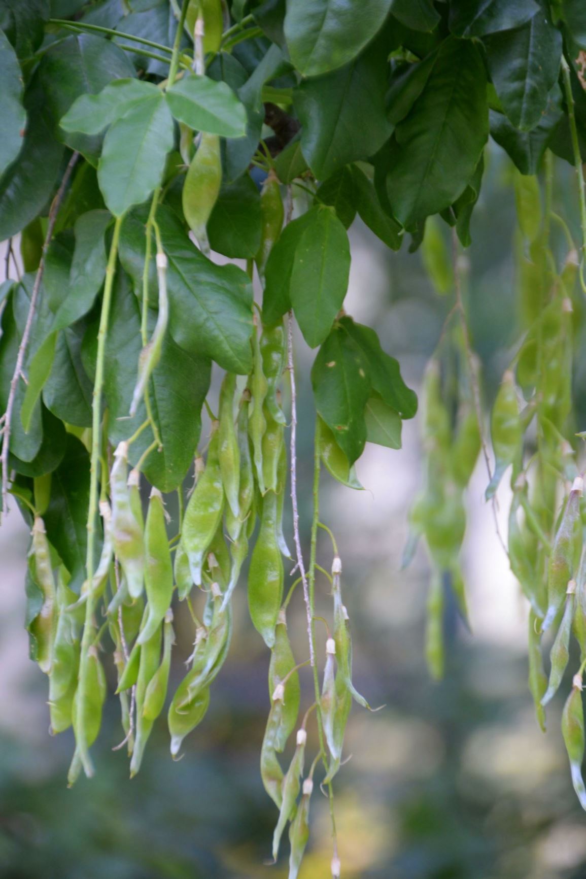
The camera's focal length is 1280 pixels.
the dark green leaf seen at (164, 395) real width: 1.2 inches.
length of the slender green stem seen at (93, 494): 6.0 inches.
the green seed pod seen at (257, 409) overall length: 2.2 inches.
